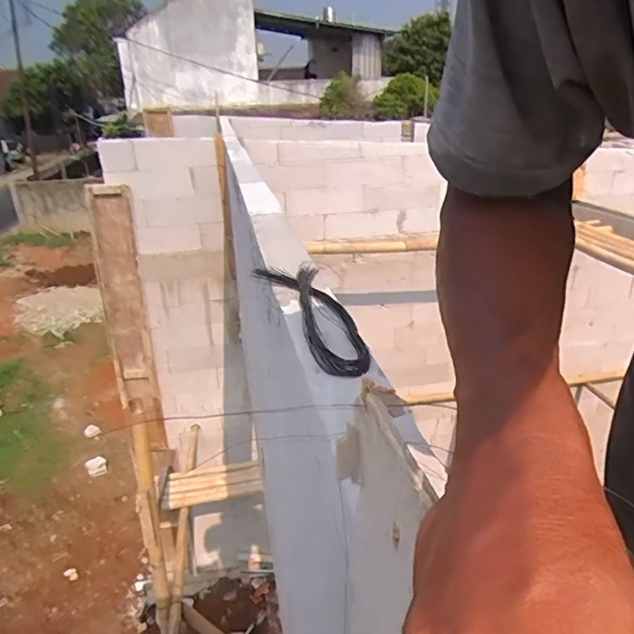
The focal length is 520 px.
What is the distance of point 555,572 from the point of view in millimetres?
160

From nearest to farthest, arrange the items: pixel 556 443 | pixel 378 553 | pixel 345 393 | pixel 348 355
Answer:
pixel 556 443, pixel 378 553, pixel 345 393, pixel 348 355

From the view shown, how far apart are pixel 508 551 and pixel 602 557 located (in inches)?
1.09

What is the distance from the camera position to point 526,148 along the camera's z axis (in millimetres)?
277

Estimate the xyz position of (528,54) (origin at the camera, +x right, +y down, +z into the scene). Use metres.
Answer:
(0.106, -0.132, 0.259)

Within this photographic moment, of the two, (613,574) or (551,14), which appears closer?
(613,574)

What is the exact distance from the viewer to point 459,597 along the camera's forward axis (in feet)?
0.544

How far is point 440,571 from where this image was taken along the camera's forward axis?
0.180 metres

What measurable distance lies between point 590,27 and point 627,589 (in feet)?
0.722

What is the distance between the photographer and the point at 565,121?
0.281m

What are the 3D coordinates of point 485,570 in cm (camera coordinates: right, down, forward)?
(5.4, 8.1, 16.7)

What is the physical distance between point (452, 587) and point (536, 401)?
78 mm

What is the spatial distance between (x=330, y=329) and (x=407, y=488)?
489mm

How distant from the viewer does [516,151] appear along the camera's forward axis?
0.277m

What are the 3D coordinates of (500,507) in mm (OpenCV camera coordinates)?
(64, 66, 181)

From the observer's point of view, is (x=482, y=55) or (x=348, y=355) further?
(x=348, y=355)

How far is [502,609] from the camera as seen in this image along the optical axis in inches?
6.17

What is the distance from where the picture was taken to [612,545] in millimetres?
167

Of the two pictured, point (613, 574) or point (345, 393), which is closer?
point (613, 574)

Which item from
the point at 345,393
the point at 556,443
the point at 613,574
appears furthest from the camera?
the point at 345,393

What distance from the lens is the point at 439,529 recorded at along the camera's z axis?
197mm

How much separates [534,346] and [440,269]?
0.100 metres
